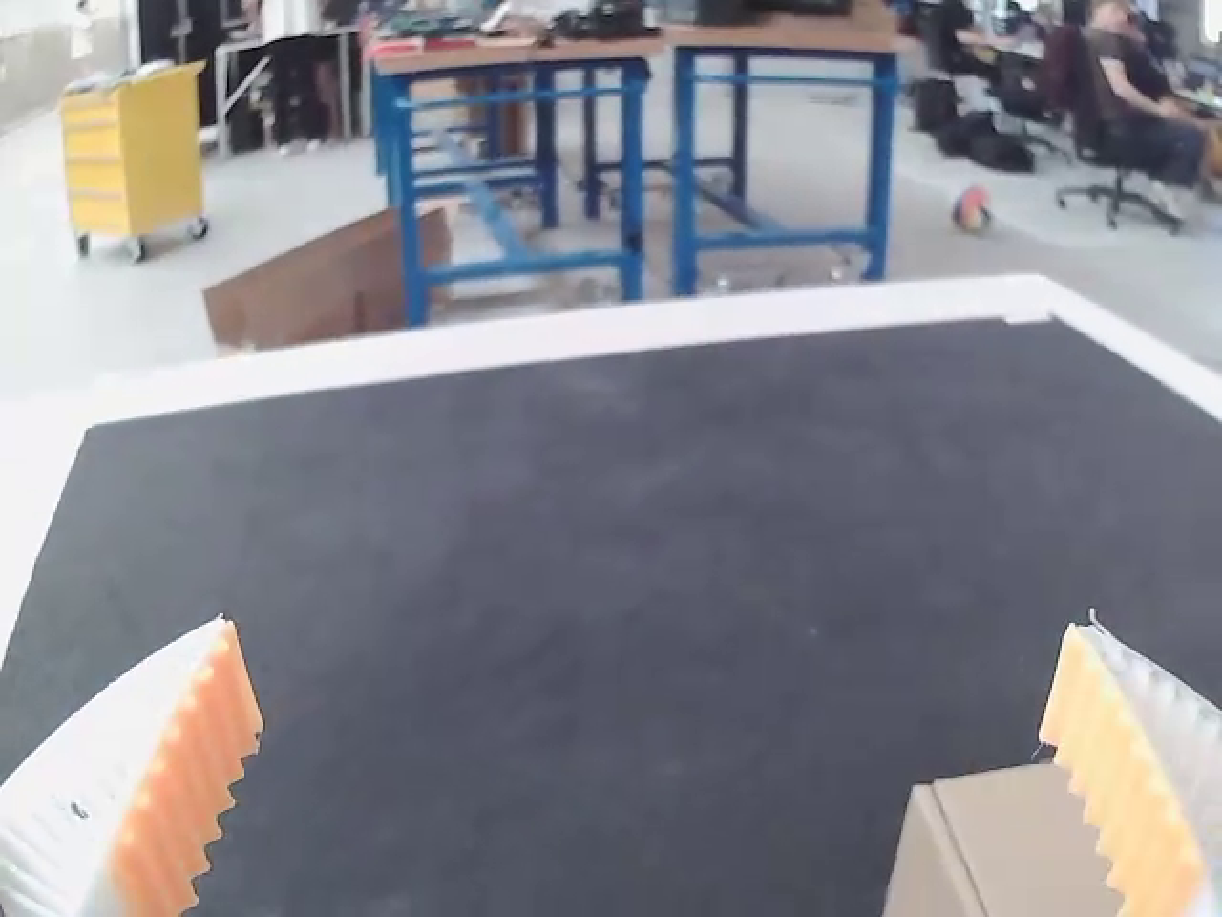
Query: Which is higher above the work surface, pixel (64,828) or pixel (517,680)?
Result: pixel (64,828)
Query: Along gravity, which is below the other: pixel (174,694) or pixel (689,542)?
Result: pixel (689,542)
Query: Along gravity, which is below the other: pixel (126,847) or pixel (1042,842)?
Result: pixel (1042,842)
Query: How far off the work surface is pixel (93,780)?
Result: around 0.273 metres
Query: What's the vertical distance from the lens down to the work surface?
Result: around 0.344 metres
